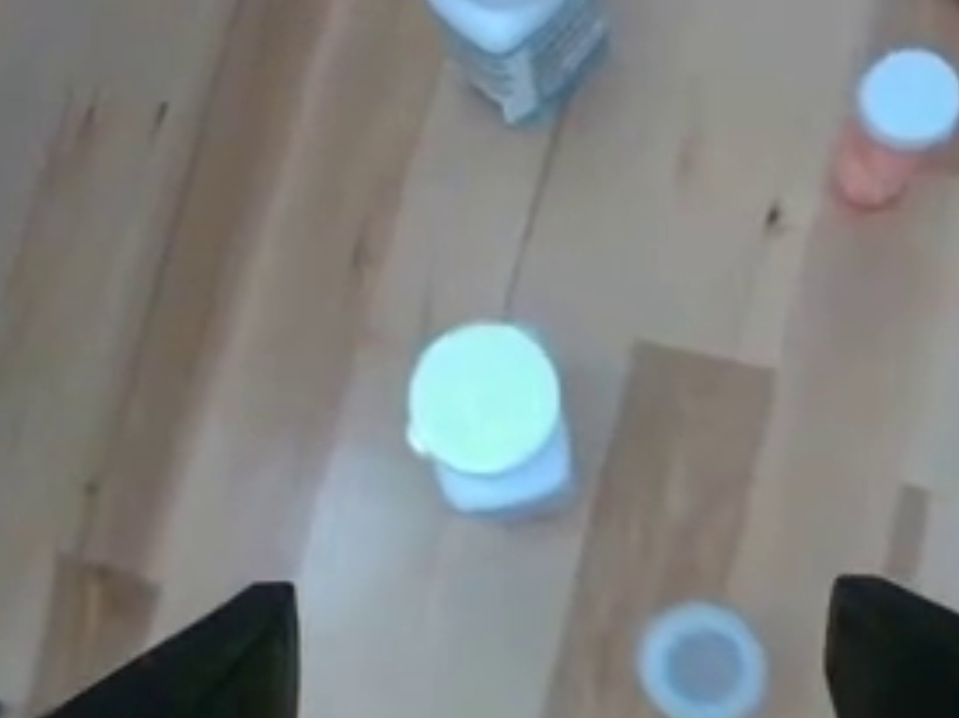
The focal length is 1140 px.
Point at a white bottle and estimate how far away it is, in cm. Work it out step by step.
Pixel: (491, 422)
Edge pixels: (490, 323), (490, 513)
Size in the image = 513 − 323 = 190 px
True size ≈ 5.2 cm
Distance = focal length × true size / size in the image = 1140 × 5.2 / 190 = 31.2 cm
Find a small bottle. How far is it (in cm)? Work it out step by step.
Pixel: (705, 663)
Edge pixels: (638, 667), (768, 667)
Size in the image = 768 − 638 = 130 px
True size ≈ 3.3 cm
Distance = focal length × true size / size in the image = 1140 × 3.3 / 130 = 28.9 cm
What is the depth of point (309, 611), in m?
0.371
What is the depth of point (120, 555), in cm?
38.2
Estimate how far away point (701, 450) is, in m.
0.361
